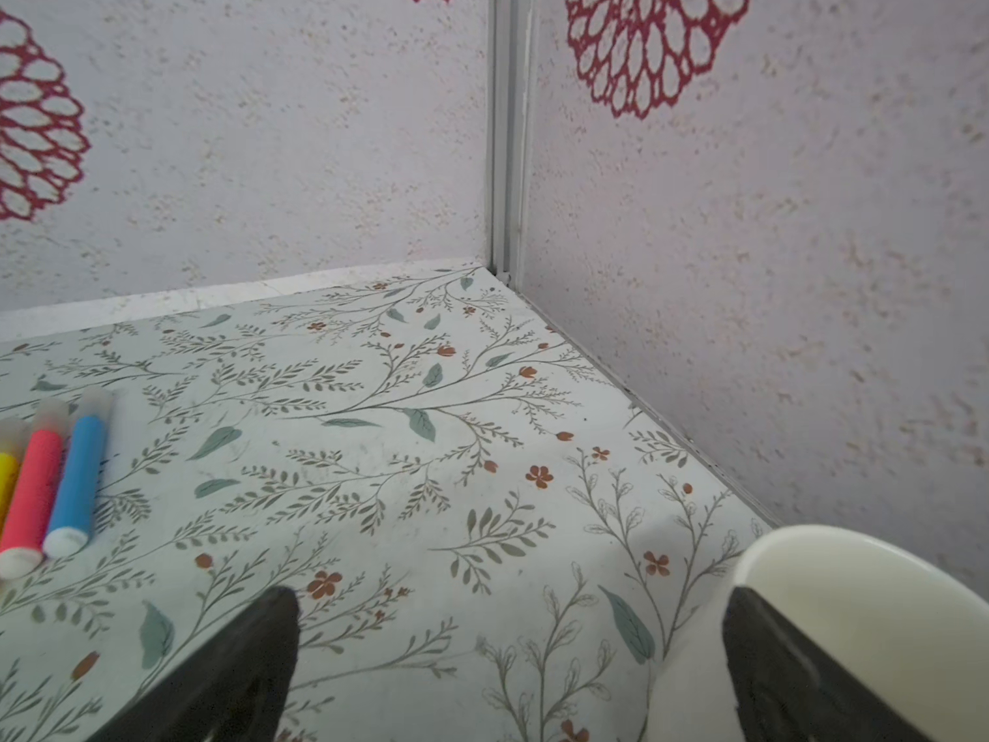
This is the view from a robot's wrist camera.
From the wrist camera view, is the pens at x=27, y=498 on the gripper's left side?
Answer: Yep.
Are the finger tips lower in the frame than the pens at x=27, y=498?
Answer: Yep.
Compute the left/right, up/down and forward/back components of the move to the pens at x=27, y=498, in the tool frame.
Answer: Left by 0.250 metres, down by 0.073 metres and forward by 0.113 metres.
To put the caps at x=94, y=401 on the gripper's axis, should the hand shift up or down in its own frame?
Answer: Down.
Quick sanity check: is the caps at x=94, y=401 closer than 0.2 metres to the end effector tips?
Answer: Nope.
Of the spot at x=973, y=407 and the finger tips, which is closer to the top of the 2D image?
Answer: The spot at x=973, y=407.
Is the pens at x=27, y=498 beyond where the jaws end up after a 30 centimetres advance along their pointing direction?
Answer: Nope.
